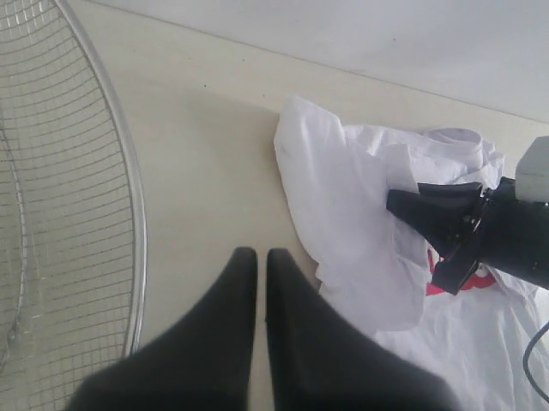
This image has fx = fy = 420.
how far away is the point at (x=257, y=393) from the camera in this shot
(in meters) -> 0.303 meters
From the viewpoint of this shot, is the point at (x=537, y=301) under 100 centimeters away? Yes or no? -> Yes
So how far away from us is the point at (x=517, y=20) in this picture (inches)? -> 17.0 inches
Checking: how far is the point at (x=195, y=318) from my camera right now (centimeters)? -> 7.7 centimeters
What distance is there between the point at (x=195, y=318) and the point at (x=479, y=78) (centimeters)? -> 58.4 centimeters
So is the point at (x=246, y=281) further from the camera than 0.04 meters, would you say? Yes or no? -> Yes
